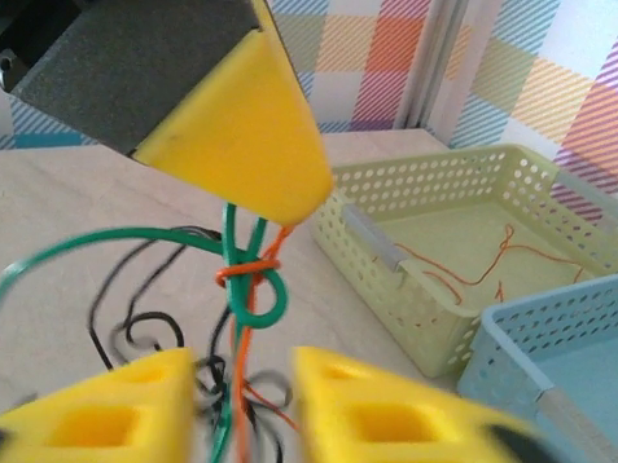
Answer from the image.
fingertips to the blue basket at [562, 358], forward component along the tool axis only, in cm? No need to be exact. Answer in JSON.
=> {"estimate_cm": 25}
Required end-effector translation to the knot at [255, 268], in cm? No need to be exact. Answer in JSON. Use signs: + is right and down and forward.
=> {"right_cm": 0, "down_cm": 0, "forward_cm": 3}
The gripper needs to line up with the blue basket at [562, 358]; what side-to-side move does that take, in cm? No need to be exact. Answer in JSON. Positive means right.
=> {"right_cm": 27}
